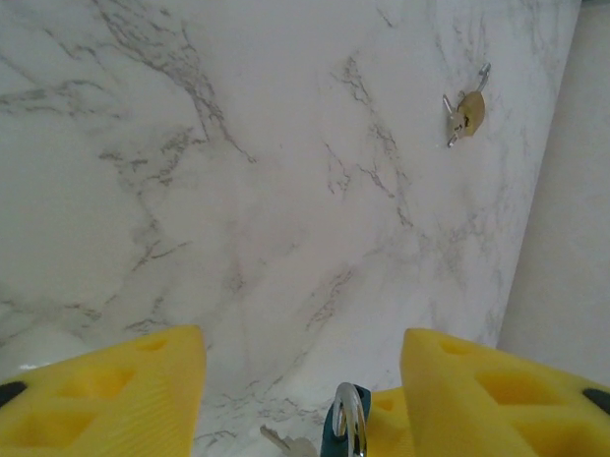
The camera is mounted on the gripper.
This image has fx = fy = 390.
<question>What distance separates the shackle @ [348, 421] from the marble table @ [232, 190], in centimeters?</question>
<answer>8.1</answer>
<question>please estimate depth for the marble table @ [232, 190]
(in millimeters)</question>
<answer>129</answer>
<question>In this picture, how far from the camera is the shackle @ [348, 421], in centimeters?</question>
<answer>11.4</answer>
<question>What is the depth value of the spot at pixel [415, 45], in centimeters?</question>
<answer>21.0</answer>
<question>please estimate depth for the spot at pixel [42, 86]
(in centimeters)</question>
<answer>8.2</answer>
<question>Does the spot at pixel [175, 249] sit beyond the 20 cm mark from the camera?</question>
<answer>No</answer>
